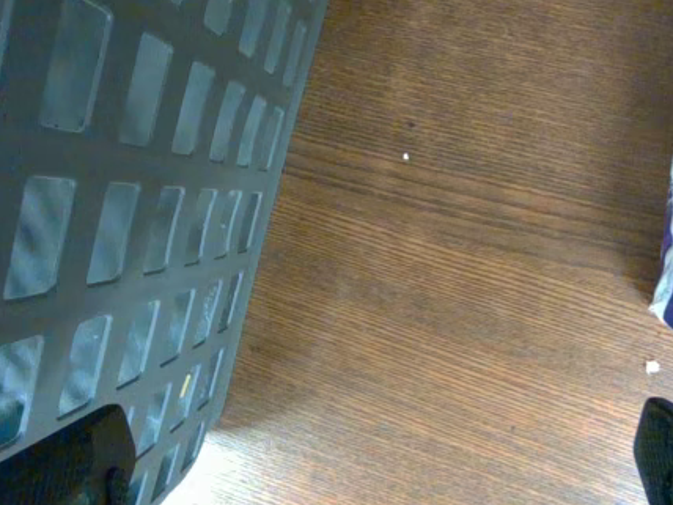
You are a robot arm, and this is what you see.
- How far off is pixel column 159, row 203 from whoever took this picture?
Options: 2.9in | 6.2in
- 6.2in
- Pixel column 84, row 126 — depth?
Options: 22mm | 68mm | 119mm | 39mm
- 119mm
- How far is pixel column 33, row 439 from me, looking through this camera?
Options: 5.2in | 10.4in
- 5.2in
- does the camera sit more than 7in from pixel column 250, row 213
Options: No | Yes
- Yes
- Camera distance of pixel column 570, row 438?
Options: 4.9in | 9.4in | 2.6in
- 9.4in
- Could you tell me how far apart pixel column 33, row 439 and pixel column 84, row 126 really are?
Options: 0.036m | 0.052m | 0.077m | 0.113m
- 0.077m
